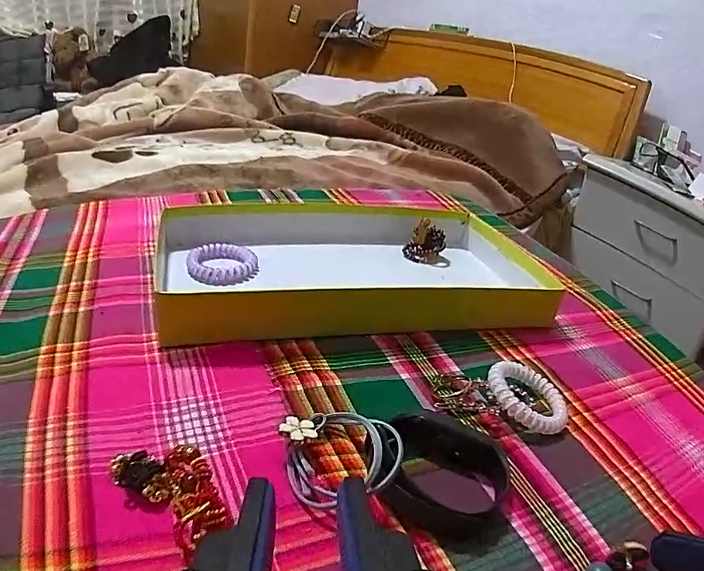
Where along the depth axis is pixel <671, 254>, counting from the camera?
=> The depth is 82 centimeters.
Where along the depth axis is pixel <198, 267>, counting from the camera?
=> The depth is 32 centimeters.
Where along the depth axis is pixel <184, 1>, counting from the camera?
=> The depth is 221 centimeters.
